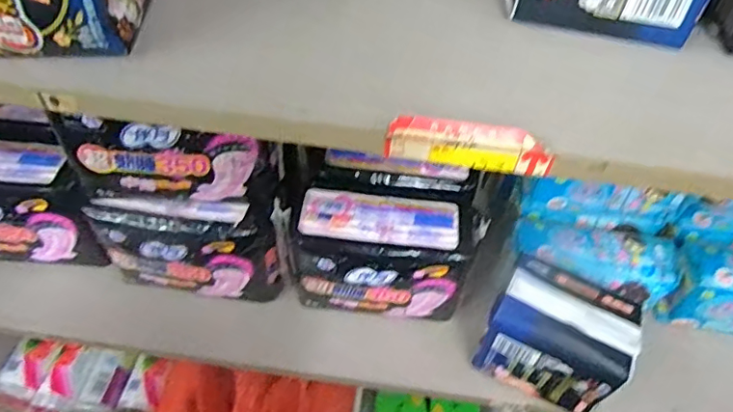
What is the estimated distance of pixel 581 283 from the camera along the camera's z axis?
467mm

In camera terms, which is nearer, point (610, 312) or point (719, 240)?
point (610, 312)

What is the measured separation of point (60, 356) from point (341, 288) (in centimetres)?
42.2

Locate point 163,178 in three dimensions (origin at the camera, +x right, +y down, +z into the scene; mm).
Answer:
(-167, -23, 449)

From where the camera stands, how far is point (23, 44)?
11.61 inches

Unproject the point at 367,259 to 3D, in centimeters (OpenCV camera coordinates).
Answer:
(0.2, 4.7, 48.0)

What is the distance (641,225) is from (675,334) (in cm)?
66.0

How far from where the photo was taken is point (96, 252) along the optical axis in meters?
0.56

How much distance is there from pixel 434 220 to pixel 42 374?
1.792 ft

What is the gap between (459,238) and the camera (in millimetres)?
481

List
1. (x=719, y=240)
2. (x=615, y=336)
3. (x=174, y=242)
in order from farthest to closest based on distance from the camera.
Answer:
(x=719, y=240)
(x=174, y=242)
(x=615, y=336)

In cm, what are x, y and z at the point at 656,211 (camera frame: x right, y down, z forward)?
(28.7, 0.6, 52.9)

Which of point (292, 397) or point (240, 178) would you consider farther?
point (292, 397)

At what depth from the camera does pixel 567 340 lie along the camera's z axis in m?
0.44

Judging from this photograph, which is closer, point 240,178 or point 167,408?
point 240,178

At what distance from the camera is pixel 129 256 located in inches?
20.10

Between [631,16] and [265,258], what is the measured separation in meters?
0.35

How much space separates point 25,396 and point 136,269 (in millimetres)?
300

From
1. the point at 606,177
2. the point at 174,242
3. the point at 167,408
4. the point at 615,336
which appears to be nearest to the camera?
the point at 606,177

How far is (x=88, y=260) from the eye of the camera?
56.7 cm

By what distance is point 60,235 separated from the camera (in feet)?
1.75

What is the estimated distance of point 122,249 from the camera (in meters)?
0.50

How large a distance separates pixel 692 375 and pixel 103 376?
103.6 centimetres
